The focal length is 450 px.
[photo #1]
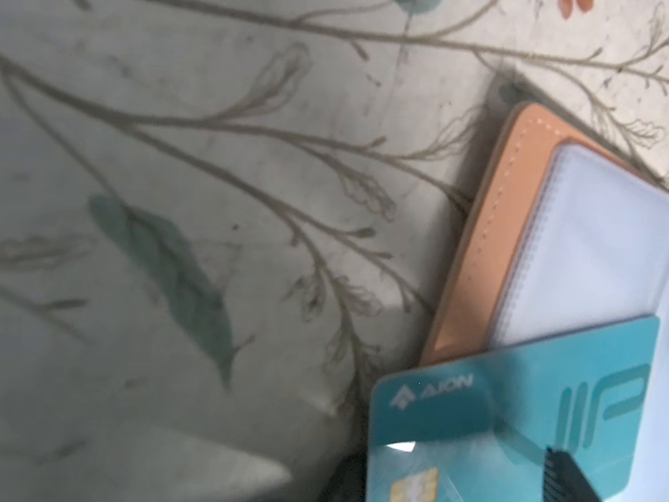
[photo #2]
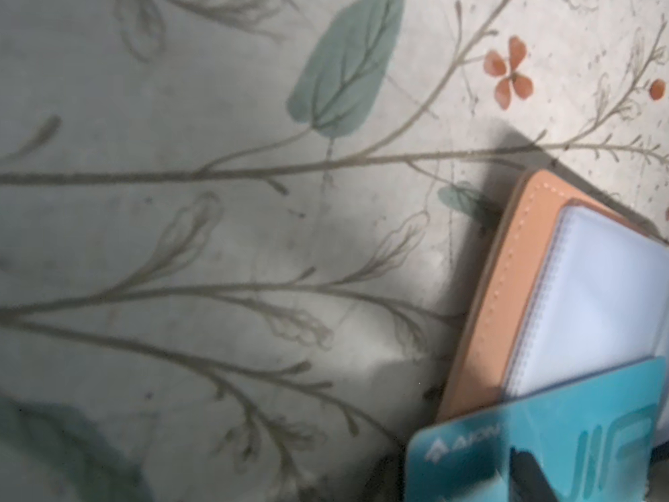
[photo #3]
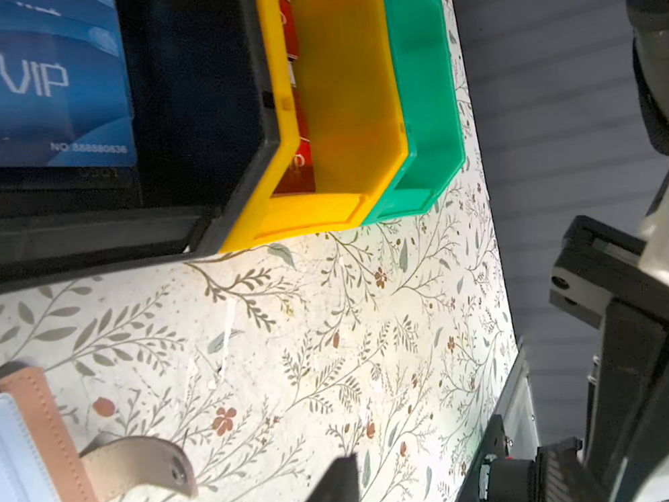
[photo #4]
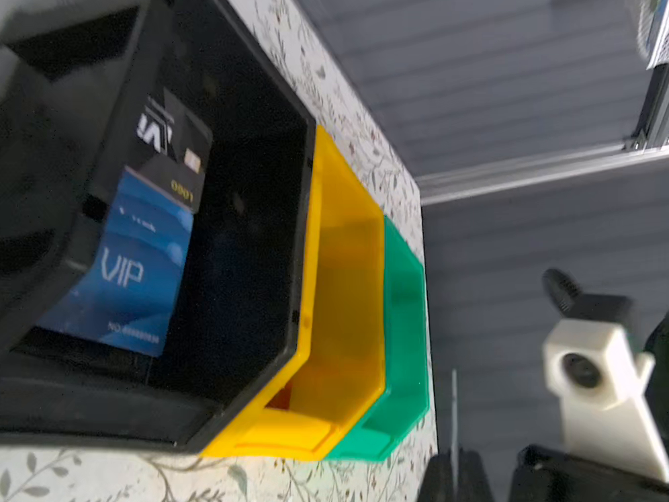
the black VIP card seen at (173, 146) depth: 27.1 cm.
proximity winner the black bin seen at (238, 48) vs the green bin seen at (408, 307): The black bin.
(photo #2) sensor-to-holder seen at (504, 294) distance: 9.3 cm.
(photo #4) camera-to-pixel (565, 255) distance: 73.1 cm.
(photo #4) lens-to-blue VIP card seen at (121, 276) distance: 23.3 cm.
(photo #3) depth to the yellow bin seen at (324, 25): 30.4 cm.
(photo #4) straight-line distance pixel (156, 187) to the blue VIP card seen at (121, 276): 4.7 cm.
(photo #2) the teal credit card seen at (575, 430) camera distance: 10.9 cm.
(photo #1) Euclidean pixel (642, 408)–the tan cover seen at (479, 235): 8.3 cm.
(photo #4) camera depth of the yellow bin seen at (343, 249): 38.0 cm.
